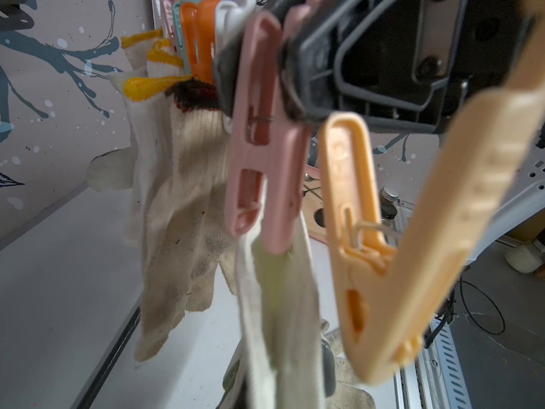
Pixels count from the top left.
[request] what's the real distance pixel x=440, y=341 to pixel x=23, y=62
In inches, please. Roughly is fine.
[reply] 36
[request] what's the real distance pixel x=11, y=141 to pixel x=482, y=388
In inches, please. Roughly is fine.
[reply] 37
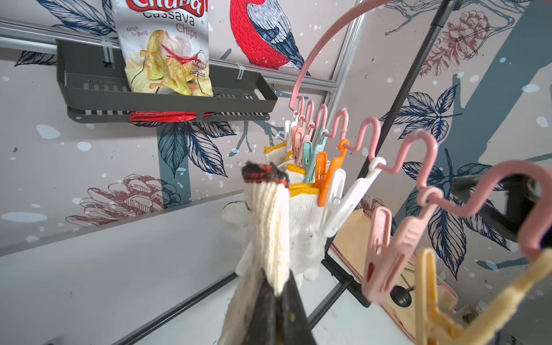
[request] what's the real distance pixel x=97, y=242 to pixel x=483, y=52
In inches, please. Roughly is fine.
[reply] 42
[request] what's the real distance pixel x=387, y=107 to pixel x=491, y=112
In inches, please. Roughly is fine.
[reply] 10
